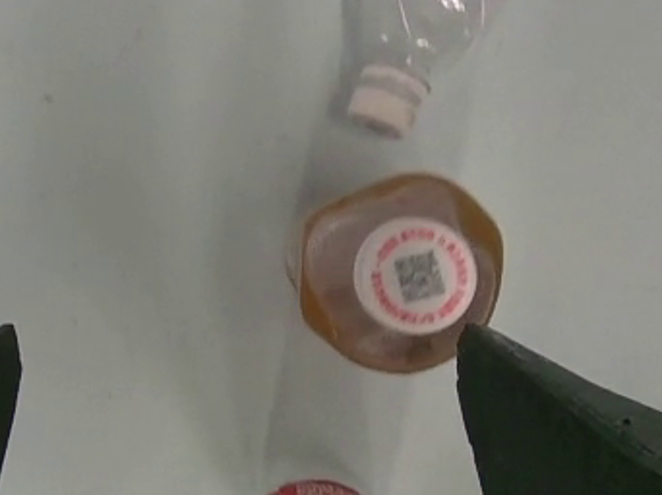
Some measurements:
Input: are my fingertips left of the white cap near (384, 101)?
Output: yes
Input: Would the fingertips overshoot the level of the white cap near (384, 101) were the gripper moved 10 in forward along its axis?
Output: yes
